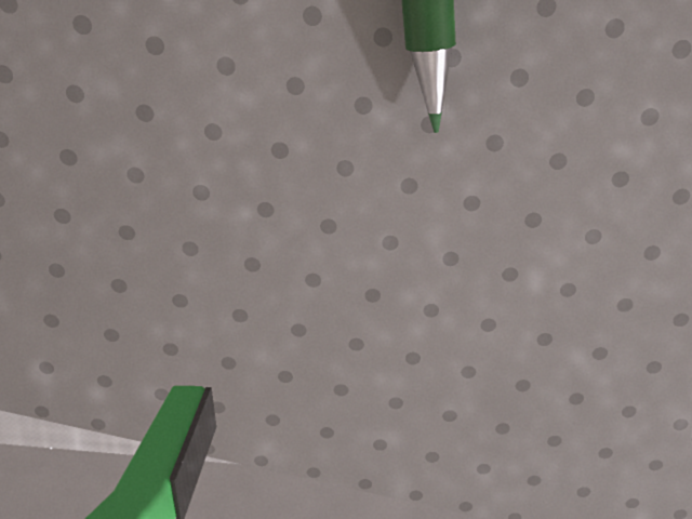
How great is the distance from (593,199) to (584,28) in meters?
0.061

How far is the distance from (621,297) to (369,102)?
12.3 centimetres

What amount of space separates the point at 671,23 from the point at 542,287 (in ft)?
0.337

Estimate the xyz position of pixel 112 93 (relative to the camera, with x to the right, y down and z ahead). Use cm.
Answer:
(-7.8, -5.6, 25.9)

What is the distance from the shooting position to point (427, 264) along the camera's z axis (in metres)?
0.284

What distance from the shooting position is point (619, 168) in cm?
26.2

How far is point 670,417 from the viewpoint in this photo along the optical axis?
0.312m

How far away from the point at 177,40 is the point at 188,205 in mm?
59

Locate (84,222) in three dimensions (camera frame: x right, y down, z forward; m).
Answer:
(-0.096, -0.014, 0.282)

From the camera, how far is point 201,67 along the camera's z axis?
25.3cm

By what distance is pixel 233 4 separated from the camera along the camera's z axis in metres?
0.243

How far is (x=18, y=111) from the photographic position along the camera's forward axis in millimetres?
264

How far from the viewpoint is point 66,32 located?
251 mm

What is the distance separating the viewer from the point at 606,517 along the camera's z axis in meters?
0.340

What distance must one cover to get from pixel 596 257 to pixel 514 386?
6.5 centimetres

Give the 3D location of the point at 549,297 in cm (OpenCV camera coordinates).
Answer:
(7.8, 1.5, 28.8)

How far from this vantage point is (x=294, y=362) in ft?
1.009
